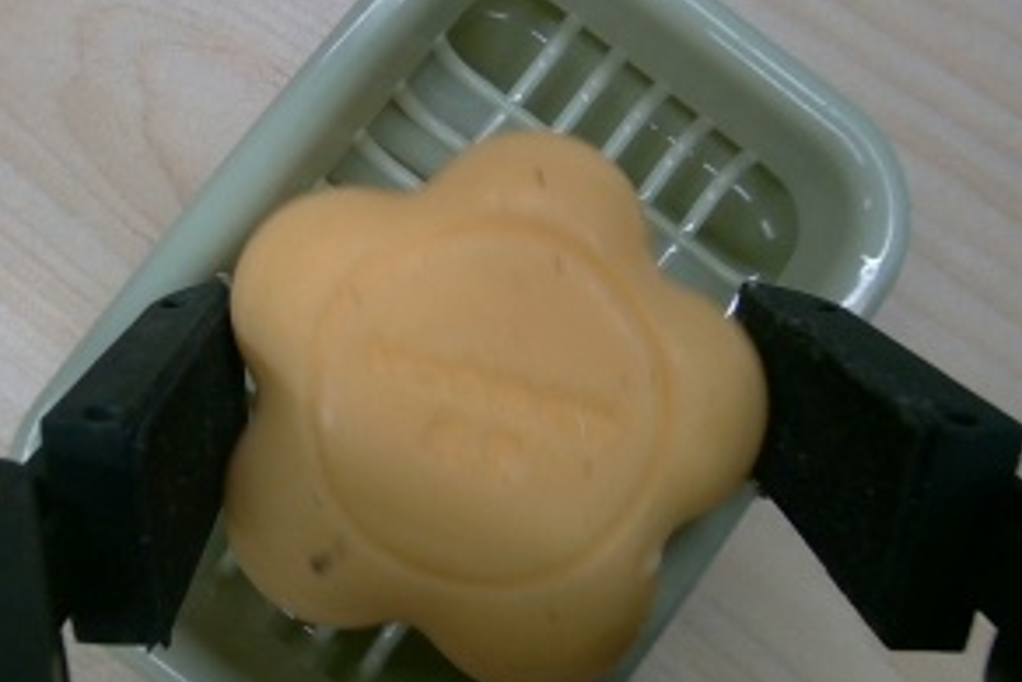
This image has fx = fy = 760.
width (the orange flower-shaped soap bar located at [509, 393]): 5.4 centimetres
measured distance the soap dish located at [530, 26] to the orange flower-shaped soap bar located at [509, 393]: 7.3 centimetres
closer one (the soap dish located at [530, 26], the orange flower-shaped soap bar located at [509, 393]): The orange flower-shaped soap bar
